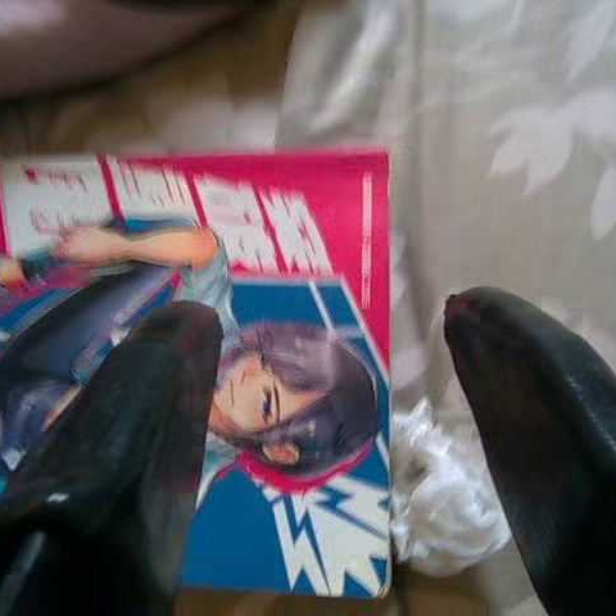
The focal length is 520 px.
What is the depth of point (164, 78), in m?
0.224
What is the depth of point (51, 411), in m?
0.171
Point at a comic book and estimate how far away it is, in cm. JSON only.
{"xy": [293, 385], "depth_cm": 16.6}
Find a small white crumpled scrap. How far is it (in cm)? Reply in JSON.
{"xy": [439, 493], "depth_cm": 14.9}
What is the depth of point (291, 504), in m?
0.154
